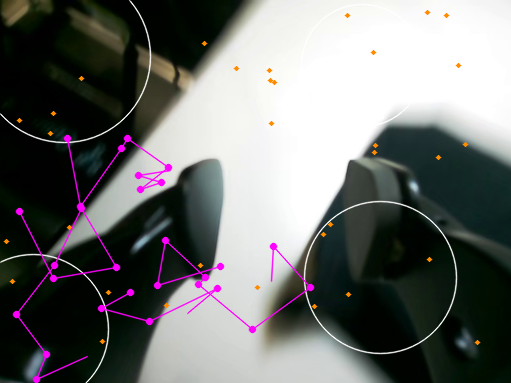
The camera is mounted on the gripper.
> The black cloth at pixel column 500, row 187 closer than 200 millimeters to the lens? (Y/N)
N
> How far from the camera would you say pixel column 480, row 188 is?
About 300 millimeters
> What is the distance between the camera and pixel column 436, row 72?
About 360 millimeters
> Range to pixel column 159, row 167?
About 320 millimeters
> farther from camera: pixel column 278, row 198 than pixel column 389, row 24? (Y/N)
N
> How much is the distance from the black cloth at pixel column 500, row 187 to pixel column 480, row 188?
About 26 millimeters
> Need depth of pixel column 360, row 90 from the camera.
About 352 millimeters
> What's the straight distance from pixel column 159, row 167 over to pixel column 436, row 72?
About 368 millimeters
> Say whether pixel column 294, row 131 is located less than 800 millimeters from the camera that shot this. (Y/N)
Y
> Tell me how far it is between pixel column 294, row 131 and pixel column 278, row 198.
About 86 millimeters
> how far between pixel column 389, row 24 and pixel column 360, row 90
About 127 millimeters
